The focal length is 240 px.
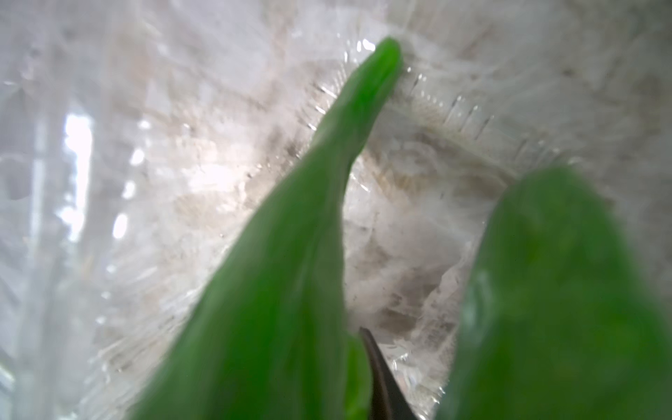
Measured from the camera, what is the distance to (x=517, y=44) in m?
0.071

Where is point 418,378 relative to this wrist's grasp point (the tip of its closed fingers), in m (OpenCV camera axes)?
(0.038, 0.019, 0.009)

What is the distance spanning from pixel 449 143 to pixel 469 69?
0.84 inches

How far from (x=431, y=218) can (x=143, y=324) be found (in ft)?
0.456

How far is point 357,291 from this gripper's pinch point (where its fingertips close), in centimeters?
2.2

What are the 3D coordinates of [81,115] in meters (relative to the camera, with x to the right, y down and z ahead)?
(-0.097, -0.034, 0.092)

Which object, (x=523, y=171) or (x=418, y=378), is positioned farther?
(x=418, y=378)

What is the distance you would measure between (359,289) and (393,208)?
1.35 inches

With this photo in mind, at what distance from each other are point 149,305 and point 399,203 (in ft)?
0.397

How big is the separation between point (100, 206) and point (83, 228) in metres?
0.015

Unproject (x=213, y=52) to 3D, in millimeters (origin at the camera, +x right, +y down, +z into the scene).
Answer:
(-41, -50, 81)

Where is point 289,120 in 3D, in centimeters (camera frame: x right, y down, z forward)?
(-1.5, -2.9, 8.4)

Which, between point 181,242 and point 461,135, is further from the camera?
point 181,242

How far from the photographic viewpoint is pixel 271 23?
77 mm

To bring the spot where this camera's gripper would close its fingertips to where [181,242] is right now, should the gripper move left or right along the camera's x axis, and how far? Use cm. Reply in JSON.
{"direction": "left", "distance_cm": 6.5}

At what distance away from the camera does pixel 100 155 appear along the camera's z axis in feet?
0.311

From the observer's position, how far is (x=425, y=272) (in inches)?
3.61

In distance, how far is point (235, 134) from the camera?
8.7 centimetres

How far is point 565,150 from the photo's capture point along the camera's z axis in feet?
0.252

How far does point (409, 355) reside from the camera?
3.99 inches

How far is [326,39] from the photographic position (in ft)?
0.251

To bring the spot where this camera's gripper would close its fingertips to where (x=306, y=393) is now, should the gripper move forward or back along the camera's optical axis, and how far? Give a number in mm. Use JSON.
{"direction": "back", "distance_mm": 25}

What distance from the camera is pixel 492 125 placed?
3.05 inches

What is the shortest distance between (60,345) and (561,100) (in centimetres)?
24.0

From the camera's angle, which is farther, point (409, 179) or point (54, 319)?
point (54, 319)
